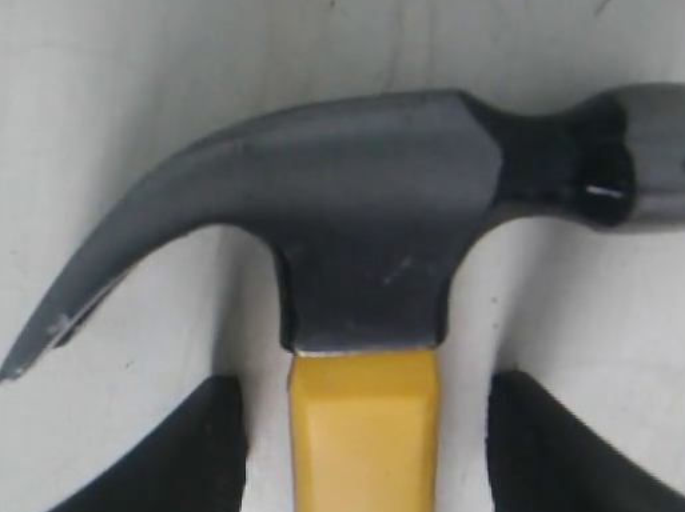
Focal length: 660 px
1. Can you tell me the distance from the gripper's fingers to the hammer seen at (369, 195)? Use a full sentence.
The gap between the jaw tips and the hammer seen at (369, 195) is about 51 mm.
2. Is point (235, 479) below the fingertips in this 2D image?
Yes.
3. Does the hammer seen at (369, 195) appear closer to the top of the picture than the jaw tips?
Yes.
